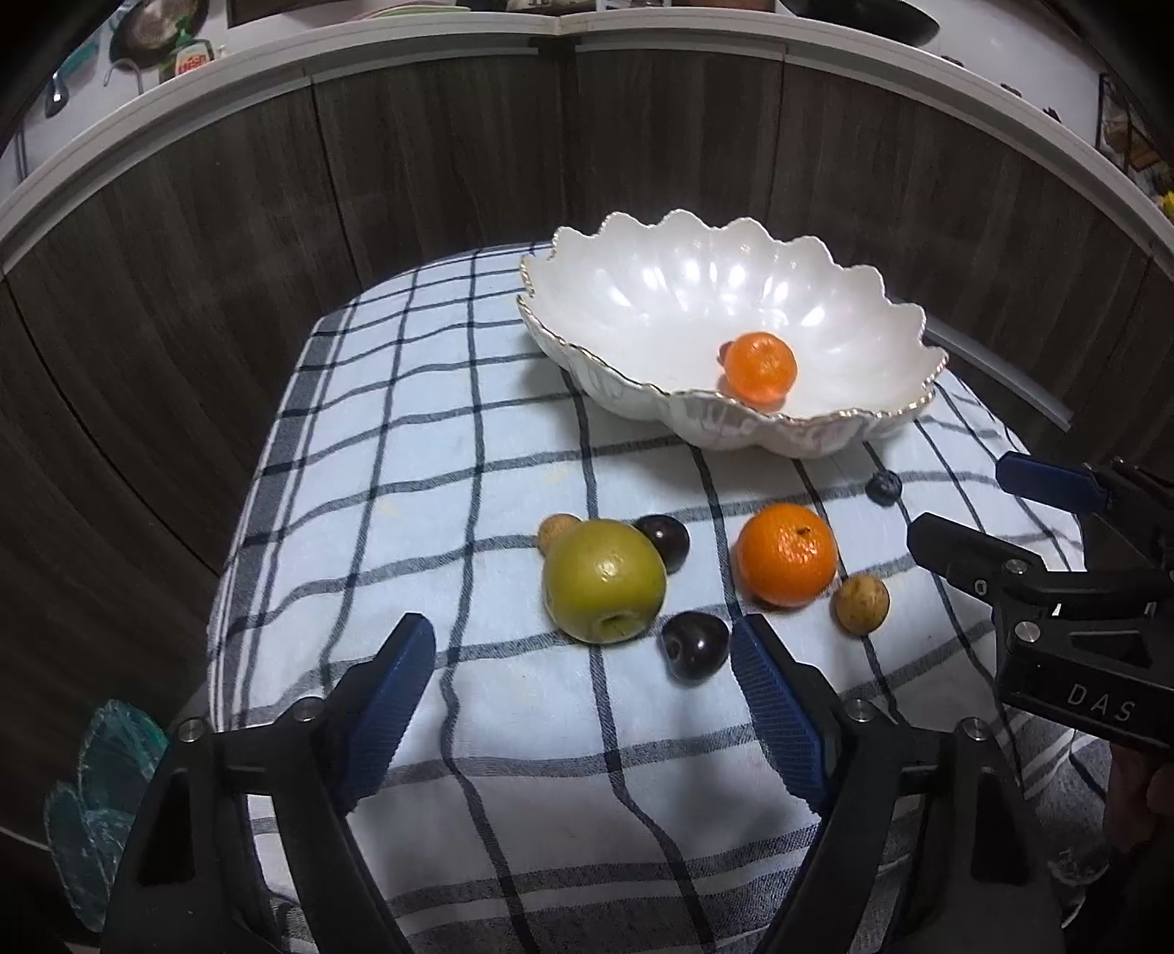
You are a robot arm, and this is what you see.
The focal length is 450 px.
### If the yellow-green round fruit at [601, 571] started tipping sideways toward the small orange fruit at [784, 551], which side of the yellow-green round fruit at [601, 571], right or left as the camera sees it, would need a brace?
right

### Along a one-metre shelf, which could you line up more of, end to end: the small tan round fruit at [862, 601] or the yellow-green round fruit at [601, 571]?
the small tan round fruit

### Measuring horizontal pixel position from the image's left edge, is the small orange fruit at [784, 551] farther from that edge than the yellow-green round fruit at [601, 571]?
yes

